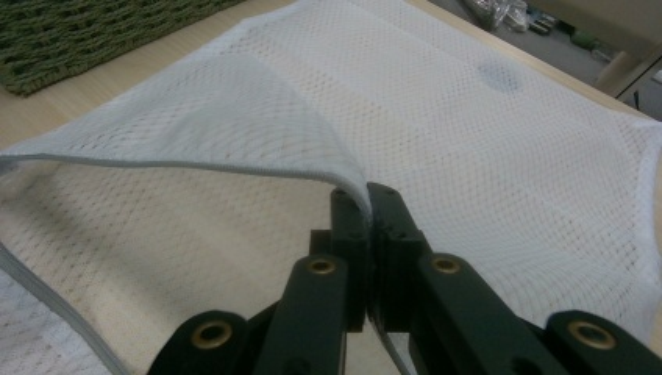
> Of the two, pixel (214,44) and pixel (369,167), which is closest to the camera?
pixel (369,167)
> From this vantage point, how far off is pixel (394,221)? Measure in centimeters. Number only.
8.5
> Who's closer to the camera, pixel (492,128) or pixel (78,214)?
pixel (78,214)
